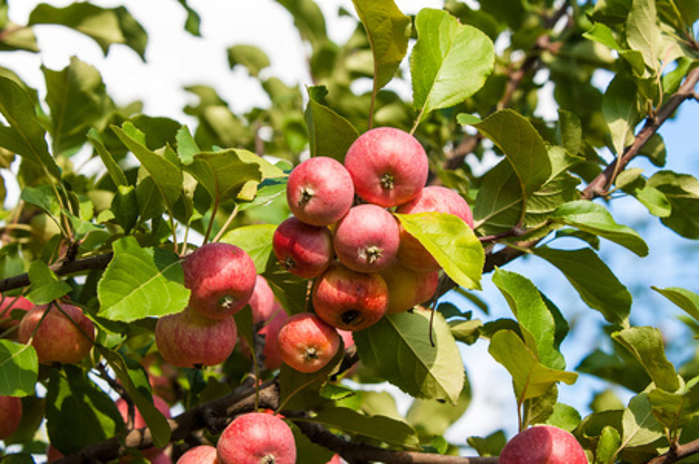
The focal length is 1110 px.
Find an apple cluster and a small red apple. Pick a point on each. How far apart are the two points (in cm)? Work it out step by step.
Apple cluster: at (359, 238), depth ≈ 51.6 cm
Small red apple: at (429, 204), depth ≈ 54.1 cm
Difference in the image plane ≈ 3.8 cm
Depth difference = 54.1 - 51.6 = 2.5 cm
Total distance = sqrt(difference in the image plane^2 + depth difference^2) = sqrt(3.8^2 + 2.5^2) = 4.5 cm
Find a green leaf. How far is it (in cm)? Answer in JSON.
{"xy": [368, 427], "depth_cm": 59.4}
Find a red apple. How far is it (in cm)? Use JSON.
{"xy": [387, 166], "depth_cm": 52.5}
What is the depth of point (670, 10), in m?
0.76
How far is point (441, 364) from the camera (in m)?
0.58
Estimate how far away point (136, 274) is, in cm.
52.2
